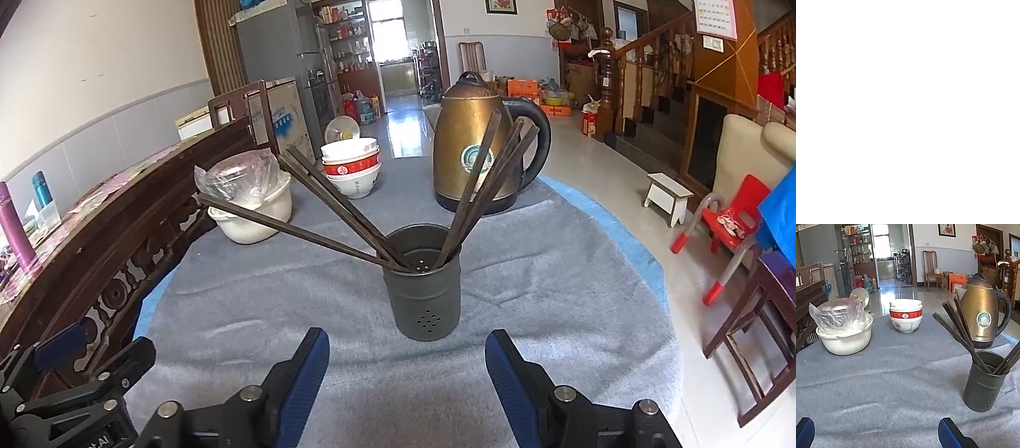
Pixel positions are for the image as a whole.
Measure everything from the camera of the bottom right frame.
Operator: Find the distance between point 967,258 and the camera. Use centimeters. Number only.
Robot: 442.4
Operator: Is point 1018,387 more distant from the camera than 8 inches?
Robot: Yes
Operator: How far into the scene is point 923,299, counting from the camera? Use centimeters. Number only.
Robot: 347.7
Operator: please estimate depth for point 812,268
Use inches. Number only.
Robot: 54.4
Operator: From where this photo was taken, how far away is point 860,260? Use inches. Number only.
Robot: 166.5
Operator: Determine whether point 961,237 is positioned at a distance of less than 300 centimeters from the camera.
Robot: No
